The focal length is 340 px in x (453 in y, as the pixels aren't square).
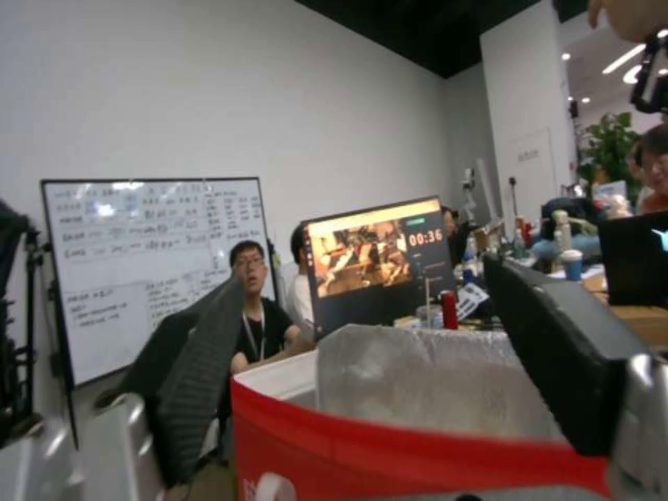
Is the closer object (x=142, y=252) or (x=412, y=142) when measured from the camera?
(x=142, y=252)

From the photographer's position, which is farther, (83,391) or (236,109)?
(236,109)

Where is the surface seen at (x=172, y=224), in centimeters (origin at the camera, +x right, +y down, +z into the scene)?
(-114.8, -15.5, 240.0)

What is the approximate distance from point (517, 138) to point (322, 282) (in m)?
4.64

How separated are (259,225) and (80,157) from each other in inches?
51.14

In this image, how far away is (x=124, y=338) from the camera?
82.28 inches

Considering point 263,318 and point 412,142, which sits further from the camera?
point 412,142

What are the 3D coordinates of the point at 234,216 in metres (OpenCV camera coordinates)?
(-0.812, -0.231, 2.789)

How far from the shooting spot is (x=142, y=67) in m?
2.48

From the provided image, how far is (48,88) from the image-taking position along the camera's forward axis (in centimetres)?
206.7

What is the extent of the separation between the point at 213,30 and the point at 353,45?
207.5 cm

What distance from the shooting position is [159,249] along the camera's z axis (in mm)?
2315

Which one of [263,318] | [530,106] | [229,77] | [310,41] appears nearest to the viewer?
[263,318]

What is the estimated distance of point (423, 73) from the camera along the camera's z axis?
18.987 ft

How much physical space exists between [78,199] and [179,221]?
1.978ft

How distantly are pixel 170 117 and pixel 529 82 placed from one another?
186.30 inches

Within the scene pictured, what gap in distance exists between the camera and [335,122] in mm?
3952

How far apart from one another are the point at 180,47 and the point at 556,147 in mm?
4686

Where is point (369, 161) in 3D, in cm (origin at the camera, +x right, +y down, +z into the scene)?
(47.1, -88.0, 433.1)

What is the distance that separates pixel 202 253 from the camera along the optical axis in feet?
8.30

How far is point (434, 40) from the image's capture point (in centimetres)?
596.3

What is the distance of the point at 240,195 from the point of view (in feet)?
9.35

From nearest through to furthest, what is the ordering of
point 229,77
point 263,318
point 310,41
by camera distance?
point 263,318
point 229,77
point 310,41
